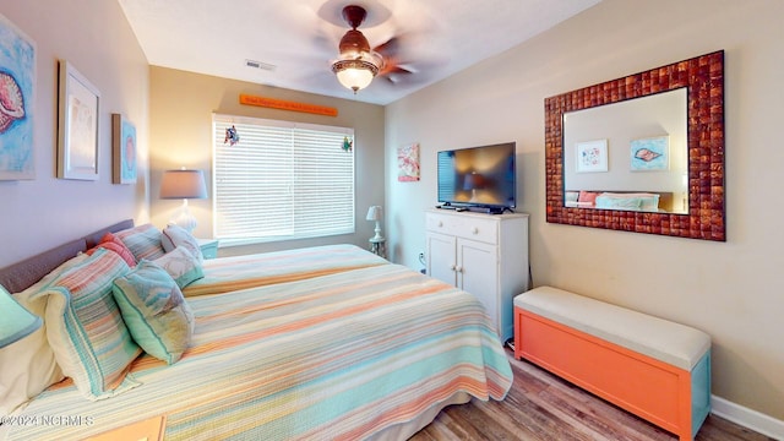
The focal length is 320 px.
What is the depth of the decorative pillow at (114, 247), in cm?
170.8
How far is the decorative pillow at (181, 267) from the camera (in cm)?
202.6
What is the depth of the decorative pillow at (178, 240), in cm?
233.9
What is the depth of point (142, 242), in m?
2.06
